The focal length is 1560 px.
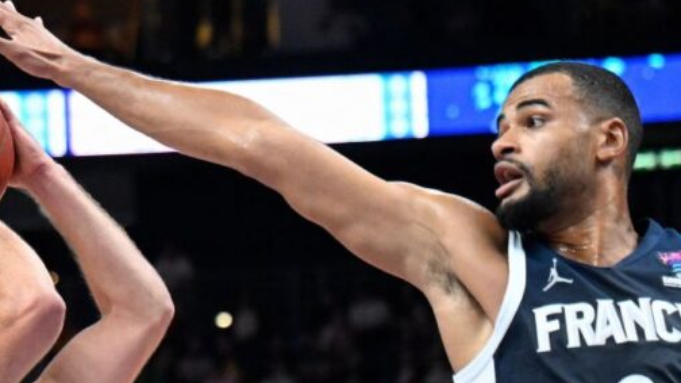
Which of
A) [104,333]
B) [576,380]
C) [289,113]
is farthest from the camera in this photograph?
[289,113]

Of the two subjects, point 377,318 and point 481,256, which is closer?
point 481,256

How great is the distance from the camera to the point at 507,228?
10.9 feet

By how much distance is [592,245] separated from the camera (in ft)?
11.0

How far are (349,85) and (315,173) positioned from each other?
33.8ft

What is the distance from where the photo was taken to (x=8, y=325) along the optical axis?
11.9ft

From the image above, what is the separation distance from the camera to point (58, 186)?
426cm

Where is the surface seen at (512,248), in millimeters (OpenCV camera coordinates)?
(360, 119, 3260)

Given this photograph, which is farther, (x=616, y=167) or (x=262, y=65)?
(x=262, y=65)

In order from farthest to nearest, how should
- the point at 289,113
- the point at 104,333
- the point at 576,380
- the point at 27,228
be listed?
1. the point at 27,228
2. the point at 289,113
3. the point at 104,333
4. the point at 576,380

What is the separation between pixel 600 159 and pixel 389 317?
11225 millimetres

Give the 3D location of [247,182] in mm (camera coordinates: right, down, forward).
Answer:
(-1054, -108, 17738)

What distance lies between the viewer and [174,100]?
3384mm

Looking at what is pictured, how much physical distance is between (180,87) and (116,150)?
1033 cm

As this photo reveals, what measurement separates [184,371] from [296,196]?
11126 millimetres

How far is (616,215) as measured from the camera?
3409 mm

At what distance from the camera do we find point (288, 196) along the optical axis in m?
3.31

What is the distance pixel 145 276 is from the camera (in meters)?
4.35

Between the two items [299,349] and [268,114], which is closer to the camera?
[268,114]

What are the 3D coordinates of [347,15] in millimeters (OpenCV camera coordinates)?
(70, -1649, 14650)

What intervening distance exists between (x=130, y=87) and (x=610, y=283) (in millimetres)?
1113

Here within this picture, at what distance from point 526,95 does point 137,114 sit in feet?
2.77

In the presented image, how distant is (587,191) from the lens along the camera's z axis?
132 inches
